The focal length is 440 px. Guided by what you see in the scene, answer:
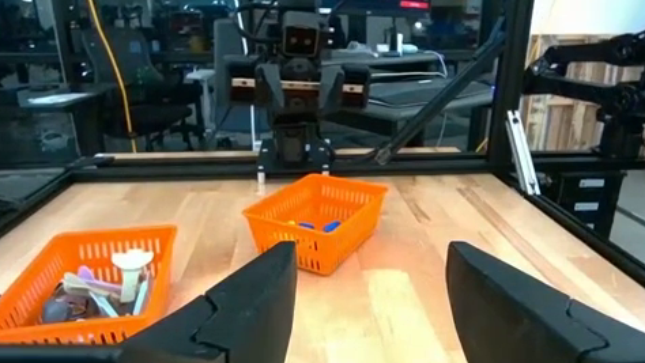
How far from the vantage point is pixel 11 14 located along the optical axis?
2.945m

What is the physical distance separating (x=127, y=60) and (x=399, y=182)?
108.90 inches

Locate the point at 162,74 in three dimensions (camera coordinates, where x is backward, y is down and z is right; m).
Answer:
(-3.057, -0.742, -1.103)

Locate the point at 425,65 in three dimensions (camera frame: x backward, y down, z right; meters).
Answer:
(-1.488, -0.391, 0.349)

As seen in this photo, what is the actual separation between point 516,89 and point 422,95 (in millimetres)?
378

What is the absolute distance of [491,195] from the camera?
70.0 cm

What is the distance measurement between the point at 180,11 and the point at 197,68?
1.395 feet

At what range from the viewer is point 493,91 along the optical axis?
2.495 feet

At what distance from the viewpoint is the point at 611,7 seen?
2.909 metres

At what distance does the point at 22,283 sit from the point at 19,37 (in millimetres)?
3361

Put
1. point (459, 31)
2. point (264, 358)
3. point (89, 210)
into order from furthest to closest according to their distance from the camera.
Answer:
point (459, 31), point (89, 210), point (264, 358)

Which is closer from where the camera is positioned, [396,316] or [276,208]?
[396,316]

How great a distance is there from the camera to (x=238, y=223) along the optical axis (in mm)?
595

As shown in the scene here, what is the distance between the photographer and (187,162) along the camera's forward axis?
810 millimetres

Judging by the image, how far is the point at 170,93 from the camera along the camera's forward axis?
9.838ft

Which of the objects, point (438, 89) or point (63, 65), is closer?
point (438, 89)

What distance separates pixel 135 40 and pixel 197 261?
297.3cm

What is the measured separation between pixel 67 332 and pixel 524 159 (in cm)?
67.5

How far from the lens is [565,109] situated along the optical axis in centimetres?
351.6

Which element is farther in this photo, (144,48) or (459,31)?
(144,48)

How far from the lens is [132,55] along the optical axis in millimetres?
2991

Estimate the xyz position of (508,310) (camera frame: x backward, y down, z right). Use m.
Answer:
(-0.075, 0.022, 0.032)

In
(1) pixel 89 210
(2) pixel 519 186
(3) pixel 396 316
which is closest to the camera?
(3) pixel 396 316
